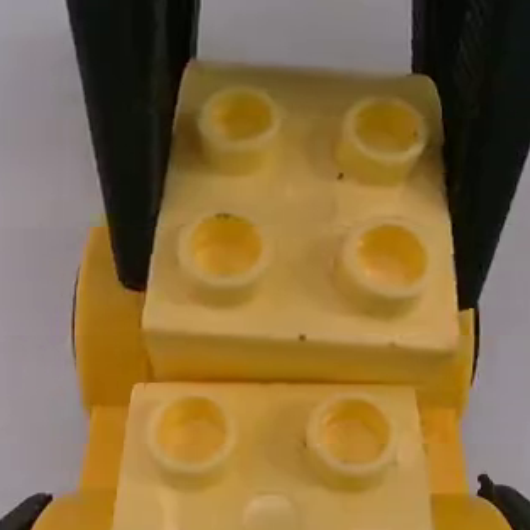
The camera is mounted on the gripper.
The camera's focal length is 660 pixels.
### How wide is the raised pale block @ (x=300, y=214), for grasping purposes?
Roughly 3.2 cm.

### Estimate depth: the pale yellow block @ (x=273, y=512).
Around 6.2 cm.

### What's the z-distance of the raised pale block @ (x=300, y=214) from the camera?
Somewhere near 7.2 cm.

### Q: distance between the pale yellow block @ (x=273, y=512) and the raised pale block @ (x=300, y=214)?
Around 3.1 cm, point to point.

